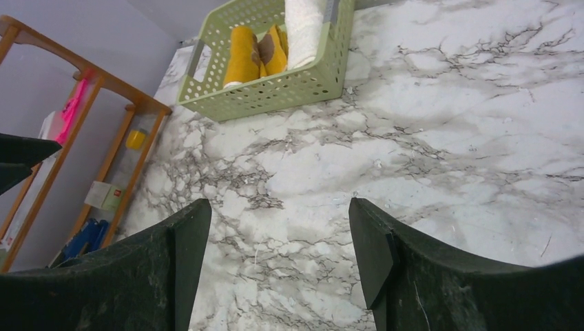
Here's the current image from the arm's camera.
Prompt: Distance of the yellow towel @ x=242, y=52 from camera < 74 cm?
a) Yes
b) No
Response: a

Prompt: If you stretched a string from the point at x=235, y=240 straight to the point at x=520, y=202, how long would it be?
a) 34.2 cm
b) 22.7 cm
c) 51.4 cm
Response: a

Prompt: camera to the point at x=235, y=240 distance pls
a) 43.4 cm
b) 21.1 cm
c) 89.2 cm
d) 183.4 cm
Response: a

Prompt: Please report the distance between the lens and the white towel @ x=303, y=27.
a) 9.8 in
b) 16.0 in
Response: b

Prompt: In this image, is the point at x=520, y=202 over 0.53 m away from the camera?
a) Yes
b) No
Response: b

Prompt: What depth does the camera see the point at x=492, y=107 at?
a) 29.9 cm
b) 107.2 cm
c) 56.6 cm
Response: a

